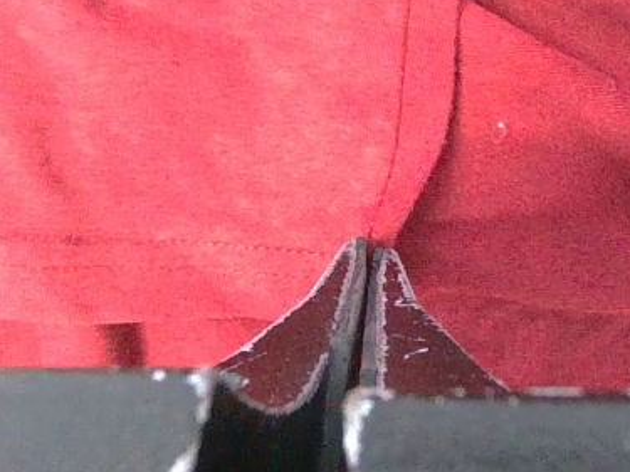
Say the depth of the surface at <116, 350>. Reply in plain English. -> The z-distance from the camera to the surface at <116, 350> is 183 mm.
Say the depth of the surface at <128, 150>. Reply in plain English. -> The z-distance from the camera to the surface at <128, 150> is 156 mm.
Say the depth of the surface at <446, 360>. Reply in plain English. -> The z-distance from the camera to the surface at <446, 360> is 84 mm.
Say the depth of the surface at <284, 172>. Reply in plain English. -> The z-distance from the camera to the surface at <284, 172> is 154 mm.
